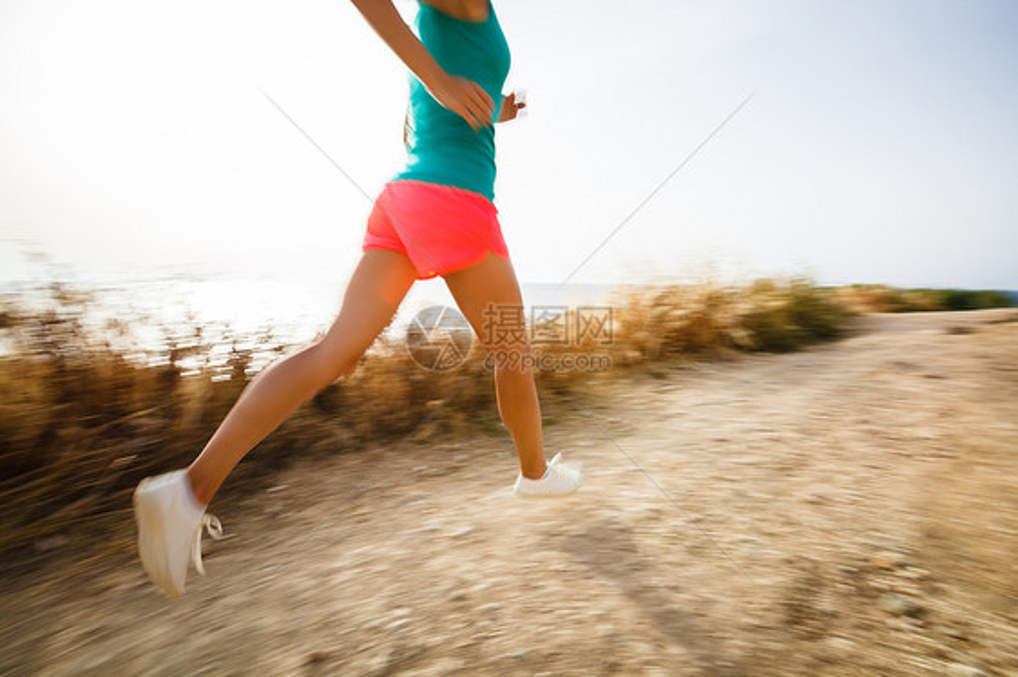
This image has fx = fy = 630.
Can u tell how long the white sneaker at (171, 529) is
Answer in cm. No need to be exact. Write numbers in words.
twenty-six centimetres
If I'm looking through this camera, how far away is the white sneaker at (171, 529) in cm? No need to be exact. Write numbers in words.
one hundred twenty-eight centimetres
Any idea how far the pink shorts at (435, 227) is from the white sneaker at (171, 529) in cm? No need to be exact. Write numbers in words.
eighty-two centimetres
